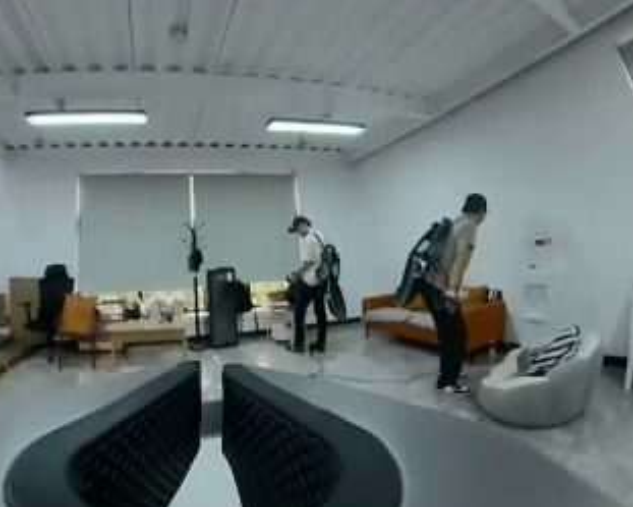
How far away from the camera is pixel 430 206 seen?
4182mm

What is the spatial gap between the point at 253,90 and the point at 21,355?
406.8cm

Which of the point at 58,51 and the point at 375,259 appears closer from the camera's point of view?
the point at 58,51

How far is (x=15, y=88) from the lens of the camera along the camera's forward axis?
1561 mm

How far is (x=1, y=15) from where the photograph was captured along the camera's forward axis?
3.110 feet

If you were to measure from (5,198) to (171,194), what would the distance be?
2618mm

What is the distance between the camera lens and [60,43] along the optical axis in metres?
1.461

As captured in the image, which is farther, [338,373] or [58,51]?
[338,373]

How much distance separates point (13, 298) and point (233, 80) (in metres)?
3.977

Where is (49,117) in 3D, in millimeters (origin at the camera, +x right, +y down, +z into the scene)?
(-2370, -1252, 1906)

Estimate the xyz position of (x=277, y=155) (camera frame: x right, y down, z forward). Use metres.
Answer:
(-0.596, -1.635, 5.000)

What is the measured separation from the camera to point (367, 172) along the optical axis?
5202 millimetres

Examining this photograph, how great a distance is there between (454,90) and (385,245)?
2409 mm

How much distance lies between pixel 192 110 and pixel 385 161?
3.014m

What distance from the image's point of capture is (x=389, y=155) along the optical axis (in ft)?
15.413

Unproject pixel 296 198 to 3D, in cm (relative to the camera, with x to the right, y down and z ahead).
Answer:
(-32.7, -93.9, 529.2)

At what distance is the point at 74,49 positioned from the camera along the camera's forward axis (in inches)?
62.49

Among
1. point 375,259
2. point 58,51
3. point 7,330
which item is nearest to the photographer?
point 58,51

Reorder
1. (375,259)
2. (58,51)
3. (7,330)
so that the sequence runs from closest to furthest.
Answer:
1. (58,51)
2. (7,330)
3. (375,259)

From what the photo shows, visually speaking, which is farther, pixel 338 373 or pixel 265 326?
pixel 265 326

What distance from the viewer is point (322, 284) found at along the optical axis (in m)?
3.850

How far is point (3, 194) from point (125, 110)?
2794 millimetres

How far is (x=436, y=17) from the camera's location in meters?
2.202
